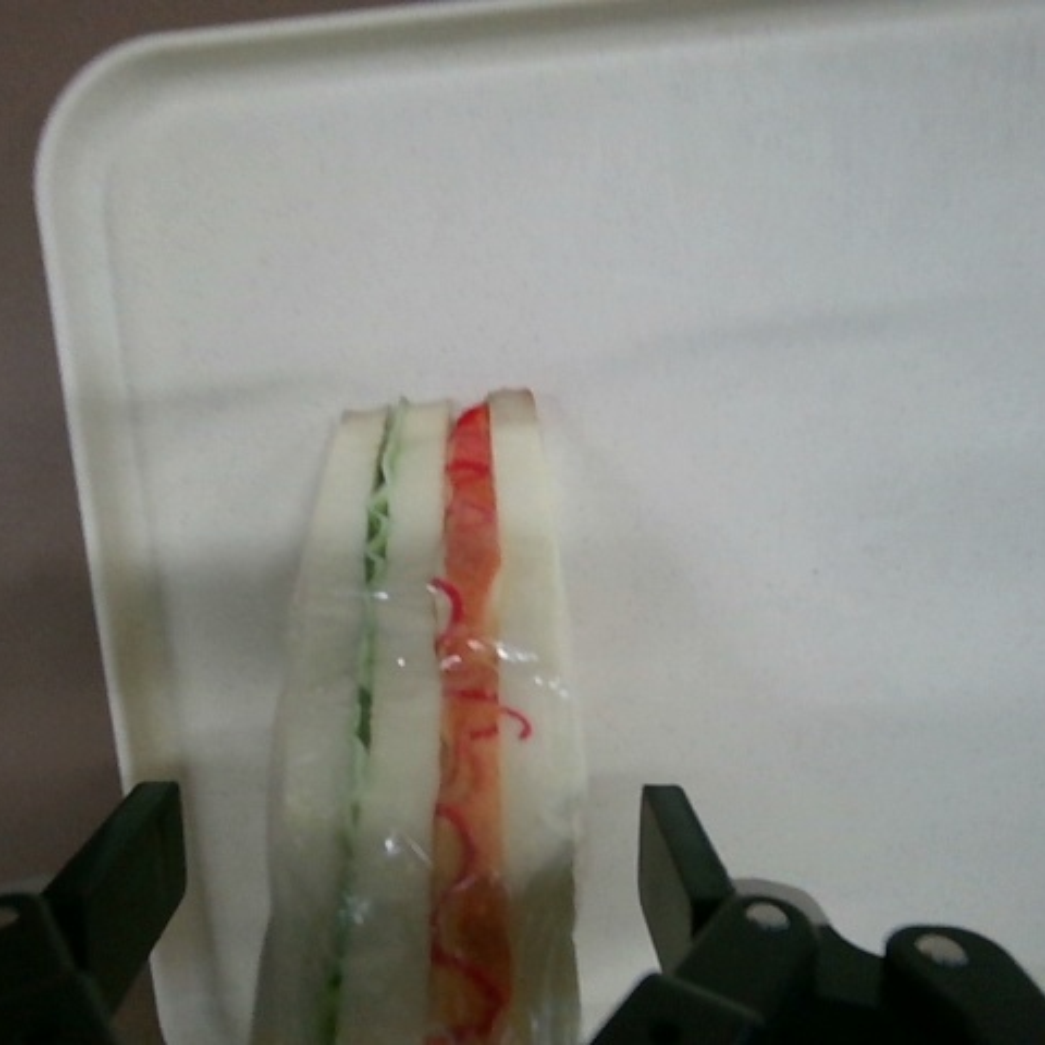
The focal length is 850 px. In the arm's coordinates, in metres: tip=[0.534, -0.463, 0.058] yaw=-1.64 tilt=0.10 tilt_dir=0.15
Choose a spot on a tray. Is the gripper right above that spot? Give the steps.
Tray: at (824, 327)
Spot straight below the gripper: (417, 804)
Offset right in the image ≈ 0.096 m
Offset up in the image ≈ 0.099 m
Image right, in the arm's axes = (cos(yaw), sin(yaw)) = (cos(-1.64), sin(-1.64)) = (-0.069, -0.998)
Image up, in the arm's axes = (-sin(yaw), cos(yaw)) = (0.998, -0.069)
Move = offset right × image right + offset up × image up = 0.096 × (-0.069, -0.998) + 0.099 × (0.998, -0.069) = (0.092, -0.103) m
Goal = tip + move = (0.534, -0.463) + (0.092, -0.103) = (0.626, -0.566) m
Length of the move = √(0.092² + (-0.103)²) = 0.138 m
Lined up (within 0.02 m)? 0.138 ≥ 0.02, so no
